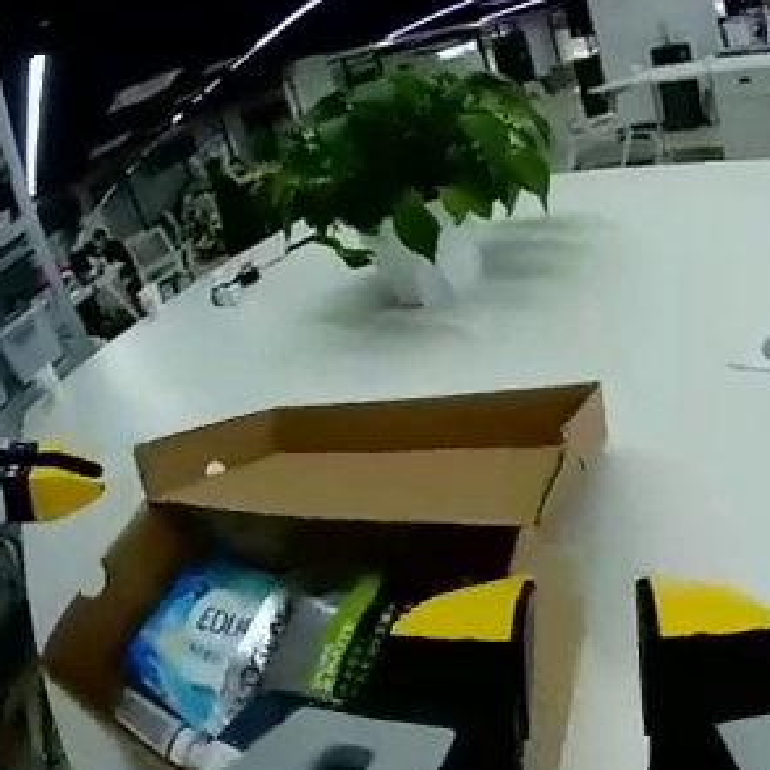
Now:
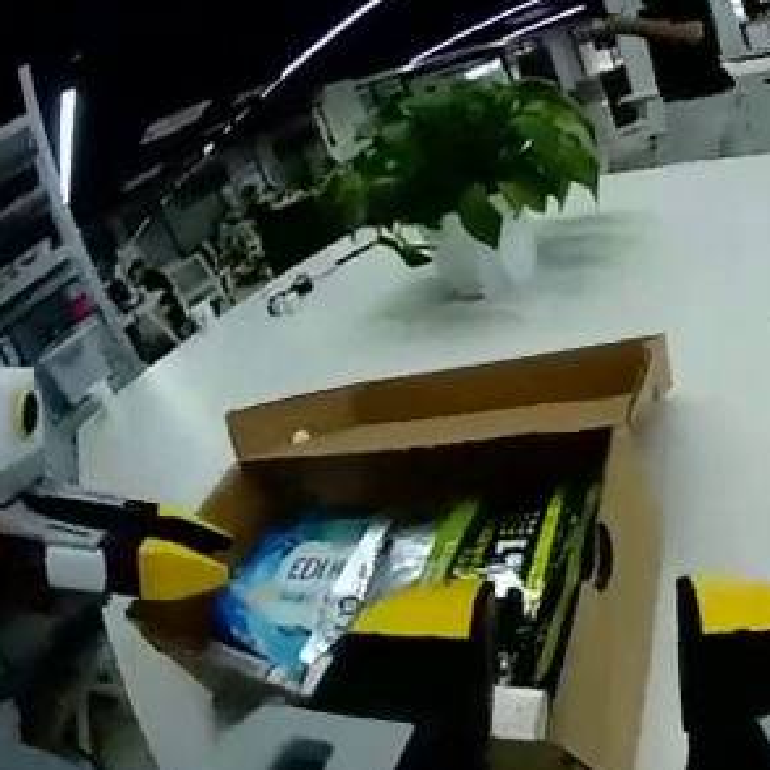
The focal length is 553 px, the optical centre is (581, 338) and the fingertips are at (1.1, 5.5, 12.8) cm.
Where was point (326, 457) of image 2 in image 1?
[234, 500]
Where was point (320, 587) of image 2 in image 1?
[226, 646]
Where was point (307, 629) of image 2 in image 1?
[214, 691]
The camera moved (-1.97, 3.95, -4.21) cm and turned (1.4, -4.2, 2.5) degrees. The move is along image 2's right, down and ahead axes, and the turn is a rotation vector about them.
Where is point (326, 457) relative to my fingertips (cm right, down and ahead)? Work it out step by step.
Same point in image 1: (234, 500)
Lens distortion: too large to triangulate
Estimated depth ≈ 31.4 cm
Right of the camera ≈ -16.0 cm
Down from the camera ≈ 7.4 cm
Offset = (right, down, depth) - fingertips = (-16.0, 7.4, 31.4) - (1.1, 5.5, 12.8) = (-17.1, 1.9, 18.6) cm
Between the fingers? no
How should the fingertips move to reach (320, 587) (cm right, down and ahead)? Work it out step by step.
Same point in image 1: (226, 646)
Lens distortion: too large to triangulate
Estimated depth ≈ 28.8 cm
Right of the camera ≈ -16.0 cm
Down from the camera ≈ 15.4 cm
Offset = (right, down, depth) - fingertips = (-16.0, 15.4, 28.8) - (1.1, 5.5, 12.8) = (-17.1, 9.9, 16.0) cm
Between the fingers? no
